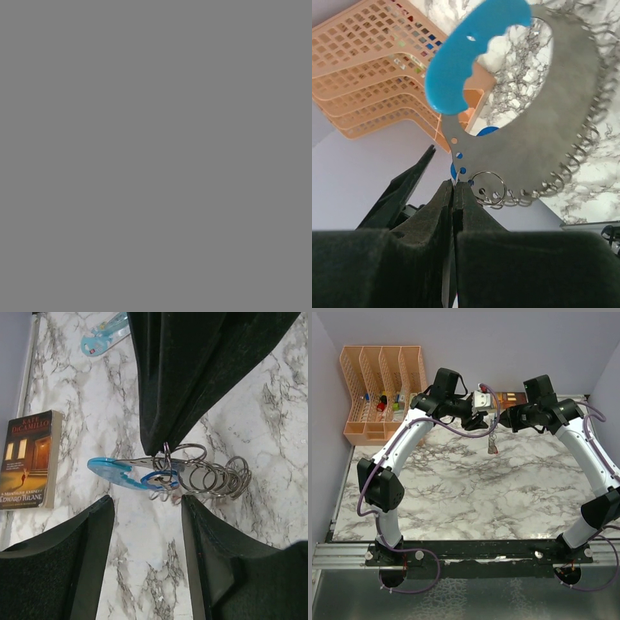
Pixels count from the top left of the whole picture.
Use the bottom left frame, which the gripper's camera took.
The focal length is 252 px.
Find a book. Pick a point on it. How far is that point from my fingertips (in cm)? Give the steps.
Where the fingertips would meet: pixel (147, 500), depth ≈ 14.9 cm
Book: pixel (26, 460), depth ≈ 50.5 cm
Forward = object depth − fingertip depth = 50.5 − 14.9 = 35.6 cm
Right of the fingertips ≈ -26.3 cm
Down from the fingertips ≈ -3.8 cm
Straight-line distance = √(forward² + right² + down²) = √(35.6² + (-26.3)² + (-3.8)²) = 44.4 cm
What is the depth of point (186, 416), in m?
0.114
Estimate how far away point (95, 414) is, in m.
0.510
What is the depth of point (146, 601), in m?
0.394
